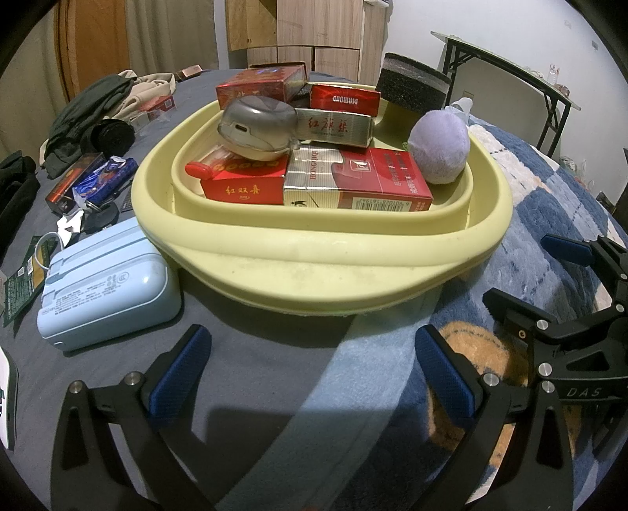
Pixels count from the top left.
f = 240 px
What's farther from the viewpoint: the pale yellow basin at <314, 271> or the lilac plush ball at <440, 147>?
I think the lilac plush ball.

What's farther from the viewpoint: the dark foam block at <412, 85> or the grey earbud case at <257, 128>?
I think the dark foam block.

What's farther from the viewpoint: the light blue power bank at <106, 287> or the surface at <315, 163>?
I think the surface at <315, 163>.

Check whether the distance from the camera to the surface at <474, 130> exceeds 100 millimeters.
yes

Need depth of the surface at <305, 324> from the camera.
The camera is 114 millimeters from the surface at <305, 324>.

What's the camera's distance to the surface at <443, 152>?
About 130 millimeters from the camera.

